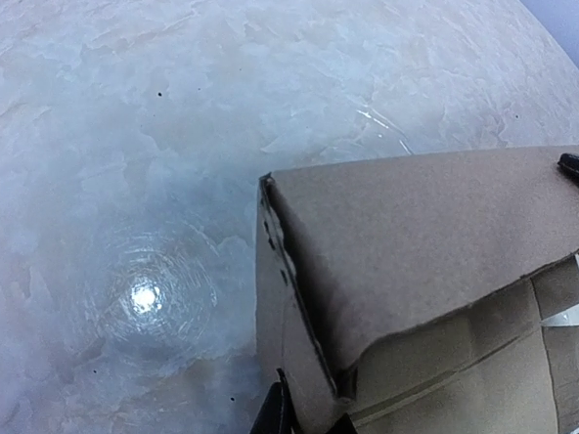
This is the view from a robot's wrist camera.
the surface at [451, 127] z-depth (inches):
8.9
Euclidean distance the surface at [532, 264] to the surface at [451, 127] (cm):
19.4
